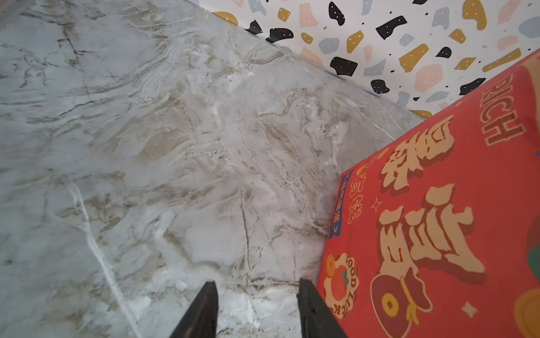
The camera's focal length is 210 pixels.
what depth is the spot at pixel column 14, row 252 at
6.7 inches

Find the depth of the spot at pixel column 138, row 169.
9.2 inches

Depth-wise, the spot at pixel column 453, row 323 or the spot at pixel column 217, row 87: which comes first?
The spot at pixel column 453, row 323

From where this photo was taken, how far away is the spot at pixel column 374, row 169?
9.5 inches

